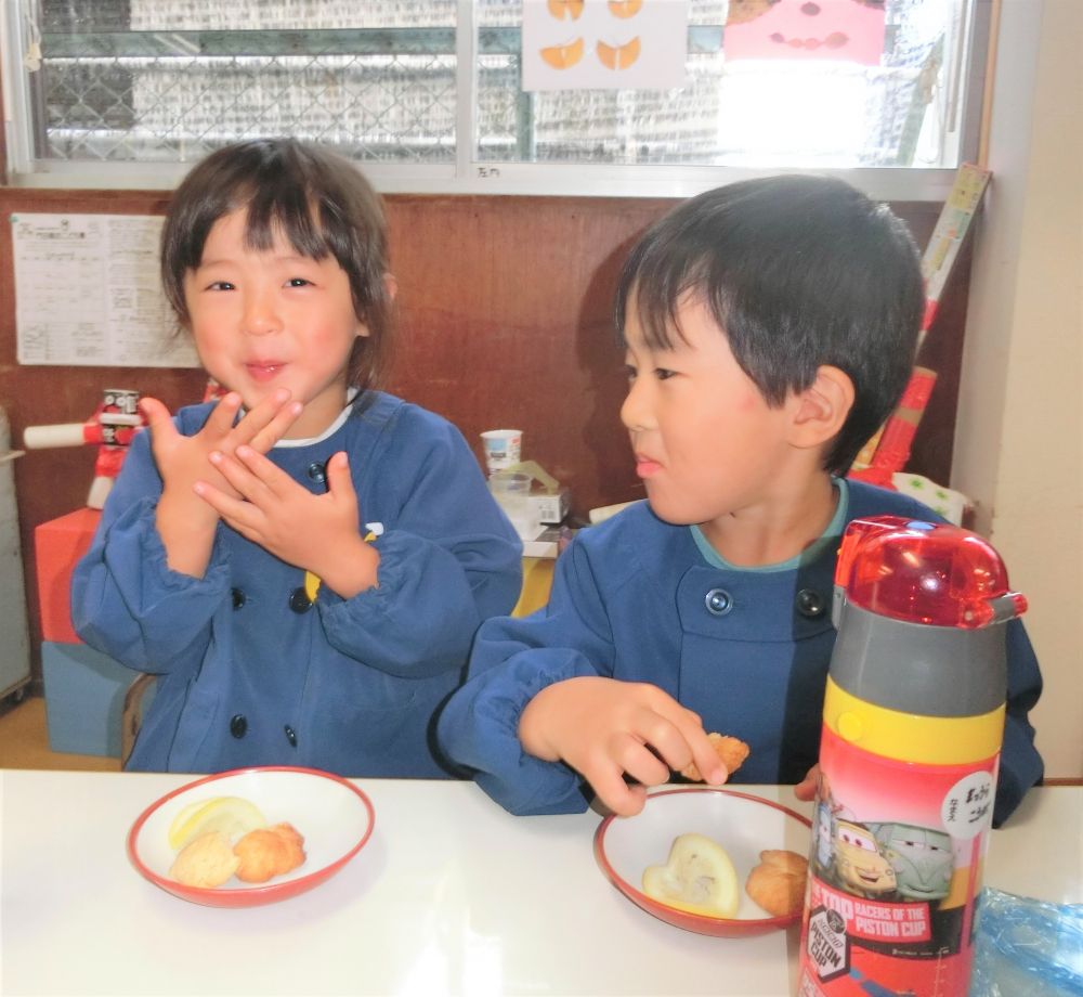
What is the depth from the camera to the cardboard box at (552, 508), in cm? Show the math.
Edges: (530, 500), (569, 500)
Actual size parallel to the image plane ≈ 8.3 cm
Size in the image = 569 - 530 = 39 px
Focal length ≈ 940 px
Distance from the camera = focal length * actual size / size in the image = 940 * 8.3 / 39 = 200.1 cm
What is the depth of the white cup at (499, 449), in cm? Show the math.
Edges: (493, 429), (493, 474)
Actual size parallel to the image plane ≈ 9.7 cm
Size in the image = 474 - 429 = 45 px
Distance from the camera = focal length * actual size / size in the image = 940 * 9.7 / 45 = 202.6 cm
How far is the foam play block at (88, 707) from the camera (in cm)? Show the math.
Edges: (80, 643), (80, 755)
Actual size parallel to the image plane ≈ 25.3 cm
Size in the image = 755 - 643 = 112 px
Distance from the camera = focal length * actual size / size in the image = 940 * 25.3 / 112 = 212.3 cm
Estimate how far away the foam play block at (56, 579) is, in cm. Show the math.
Edges: (77, 509), (54, 643)
Actual size parallel to the image plane ≈ 29.8 cm
Size in the image = sqrt((77 - 54)^2 + (643 - 509)^2) = 136 px
Distance from the camera = focal length * actual size / size in the image = 940 * 29.8 / 136 = 206.0 cm
